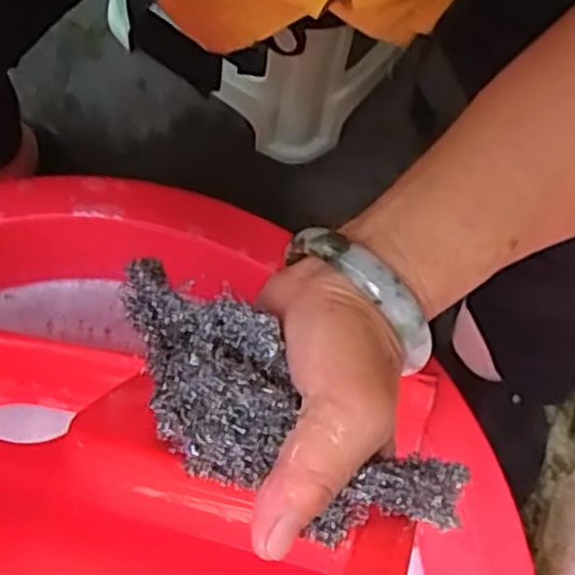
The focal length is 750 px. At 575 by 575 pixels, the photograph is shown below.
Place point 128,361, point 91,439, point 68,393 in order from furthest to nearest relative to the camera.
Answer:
point 68,393 > point 128,361 > point 91,439

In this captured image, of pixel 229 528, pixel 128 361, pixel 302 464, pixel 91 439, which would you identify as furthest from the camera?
pixel 128 361

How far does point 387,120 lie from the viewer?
2.738 feet

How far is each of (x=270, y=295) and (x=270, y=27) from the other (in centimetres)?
20.2

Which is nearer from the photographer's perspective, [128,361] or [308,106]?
[128,361]

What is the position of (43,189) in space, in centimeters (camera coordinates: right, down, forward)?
(-20.2, -8.1, 61.0)

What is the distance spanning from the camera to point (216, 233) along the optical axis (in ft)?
1.99

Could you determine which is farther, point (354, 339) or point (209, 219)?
point (209, 219)

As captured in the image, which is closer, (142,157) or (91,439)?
(91,439)

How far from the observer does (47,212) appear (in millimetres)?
603

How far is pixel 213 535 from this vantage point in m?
0.27

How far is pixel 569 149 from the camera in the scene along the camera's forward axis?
28.8cm

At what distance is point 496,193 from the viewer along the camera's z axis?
0.28 meters

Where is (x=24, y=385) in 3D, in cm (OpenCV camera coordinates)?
(-21.9, 8.2, 60.2)

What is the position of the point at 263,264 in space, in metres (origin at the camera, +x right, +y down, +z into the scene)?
(-0.021, -0.018, 0.602)

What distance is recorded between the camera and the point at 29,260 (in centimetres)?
61.6

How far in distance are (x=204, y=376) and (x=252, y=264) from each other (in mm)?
340

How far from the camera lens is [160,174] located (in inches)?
31.82

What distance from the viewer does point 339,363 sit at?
0.25m

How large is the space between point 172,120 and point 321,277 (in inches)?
22.99

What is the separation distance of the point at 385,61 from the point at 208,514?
58.7cm

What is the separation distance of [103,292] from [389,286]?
47.0cm

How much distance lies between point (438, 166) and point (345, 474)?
0.13 m
